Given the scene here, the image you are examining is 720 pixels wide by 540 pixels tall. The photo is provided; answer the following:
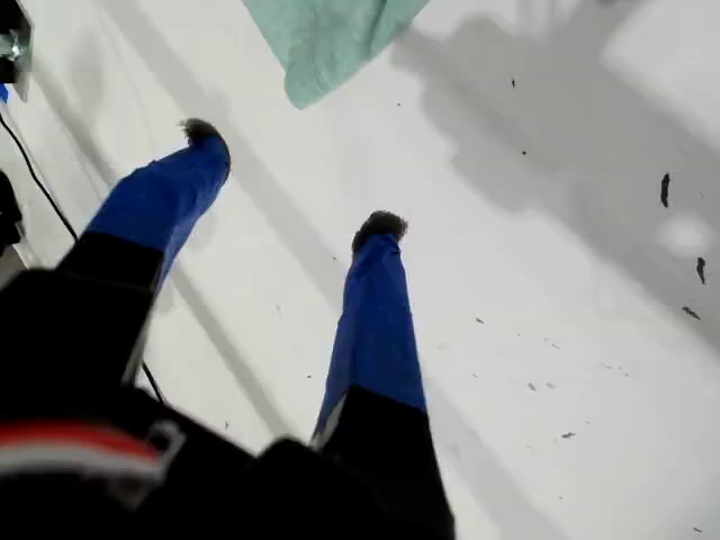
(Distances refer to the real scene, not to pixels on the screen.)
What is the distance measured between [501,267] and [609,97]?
0.078 m

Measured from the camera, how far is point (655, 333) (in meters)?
0.193

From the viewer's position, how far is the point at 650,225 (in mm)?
183

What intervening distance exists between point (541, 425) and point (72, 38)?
39.0 cm

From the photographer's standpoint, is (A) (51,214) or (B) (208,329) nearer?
(B) (208,329)

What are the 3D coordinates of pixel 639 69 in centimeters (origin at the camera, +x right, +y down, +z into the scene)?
(8.6, -6.1, 16.9)

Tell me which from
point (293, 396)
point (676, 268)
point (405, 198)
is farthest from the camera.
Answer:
point (293, 396)

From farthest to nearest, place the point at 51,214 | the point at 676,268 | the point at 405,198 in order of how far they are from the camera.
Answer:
the point at 51,214, the point at 405,198, the point at 676,268

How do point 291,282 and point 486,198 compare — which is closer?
point 486,198

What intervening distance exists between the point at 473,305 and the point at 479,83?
95mm

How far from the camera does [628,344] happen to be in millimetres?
202

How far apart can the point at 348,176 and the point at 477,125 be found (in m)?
0.078

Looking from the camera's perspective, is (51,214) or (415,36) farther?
(51,214)

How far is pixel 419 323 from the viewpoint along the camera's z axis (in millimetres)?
274

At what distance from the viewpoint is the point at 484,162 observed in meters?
0.219

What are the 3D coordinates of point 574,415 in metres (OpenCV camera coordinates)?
(0.090, 0.060, 0.230)

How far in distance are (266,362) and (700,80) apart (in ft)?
1.030

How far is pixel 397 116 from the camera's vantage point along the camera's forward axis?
239 mm

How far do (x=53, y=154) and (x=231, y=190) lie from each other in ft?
0.892

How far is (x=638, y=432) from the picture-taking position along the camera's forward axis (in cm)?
21.2

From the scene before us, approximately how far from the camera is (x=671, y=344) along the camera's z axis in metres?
0.191

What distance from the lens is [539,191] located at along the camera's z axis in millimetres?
207

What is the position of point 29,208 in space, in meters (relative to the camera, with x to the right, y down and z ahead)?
(-0.381, -0.072, 0.648)
